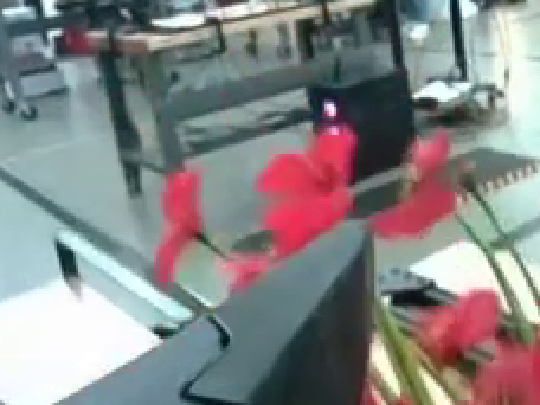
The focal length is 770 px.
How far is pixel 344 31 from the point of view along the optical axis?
12.292 ft

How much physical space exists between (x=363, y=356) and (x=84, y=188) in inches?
163.44

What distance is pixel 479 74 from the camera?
4.37 metres

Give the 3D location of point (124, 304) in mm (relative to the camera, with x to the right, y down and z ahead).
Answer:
(-90, 64, 542)

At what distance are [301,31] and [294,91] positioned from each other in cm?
30.0

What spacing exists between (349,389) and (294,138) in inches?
147.99

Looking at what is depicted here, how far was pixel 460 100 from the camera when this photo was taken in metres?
4.12

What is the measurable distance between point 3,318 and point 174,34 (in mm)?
2889

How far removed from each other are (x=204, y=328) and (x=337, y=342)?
16 mm

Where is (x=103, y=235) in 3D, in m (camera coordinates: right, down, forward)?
(-0.671, 0.129, 3.517)

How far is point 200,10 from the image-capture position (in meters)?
3.67

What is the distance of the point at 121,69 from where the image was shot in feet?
12.62

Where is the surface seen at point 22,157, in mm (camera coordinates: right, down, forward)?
(-1367, -275, 4841)

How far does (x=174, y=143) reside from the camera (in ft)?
11.72

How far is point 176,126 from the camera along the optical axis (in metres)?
3.58

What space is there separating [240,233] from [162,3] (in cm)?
120.3

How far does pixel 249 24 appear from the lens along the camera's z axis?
339.3 cm

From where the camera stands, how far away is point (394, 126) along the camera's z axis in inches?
138.11
